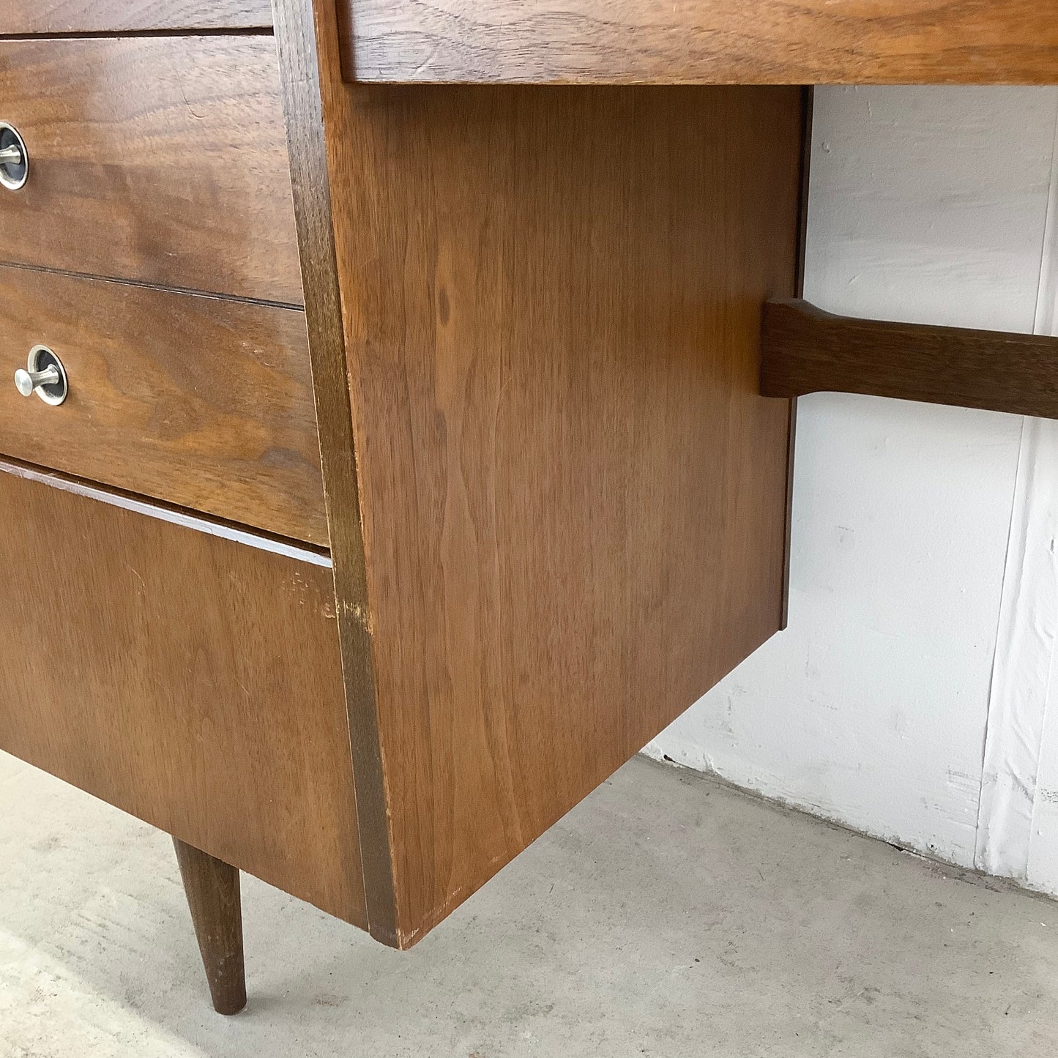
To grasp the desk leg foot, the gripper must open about 0.03m.
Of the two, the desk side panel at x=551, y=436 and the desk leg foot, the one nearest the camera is the desk side panel.
